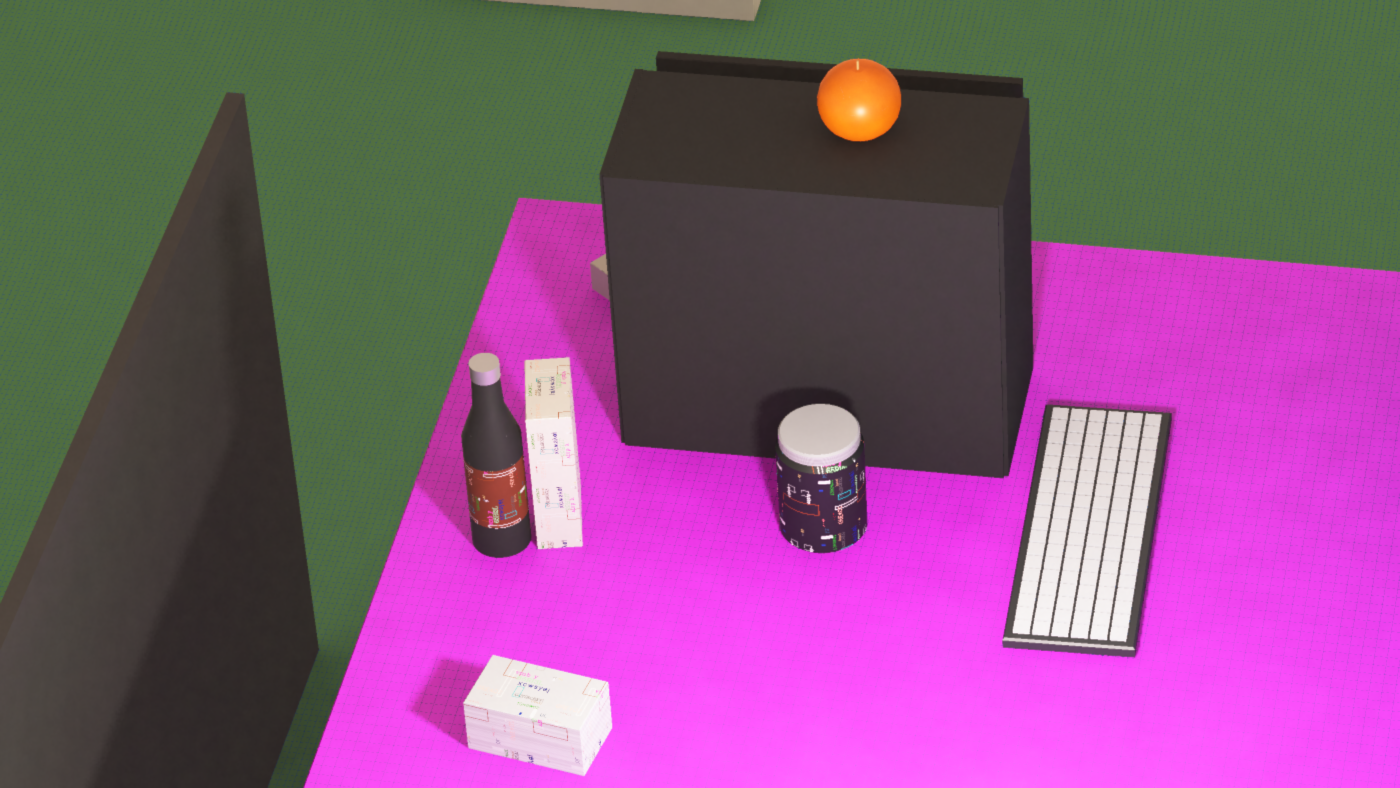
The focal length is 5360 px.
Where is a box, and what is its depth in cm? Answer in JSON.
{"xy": [553, 453], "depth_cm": 531.7}
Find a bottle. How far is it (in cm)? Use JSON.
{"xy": [494, 466], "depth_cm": 531.3}
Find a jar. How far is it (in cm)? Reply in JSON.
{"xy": [821, 479], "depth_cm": 530.0}
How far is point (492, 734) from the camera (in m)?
5.156
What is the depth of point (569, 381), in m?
5.330
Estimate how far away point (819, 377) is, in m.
5.403
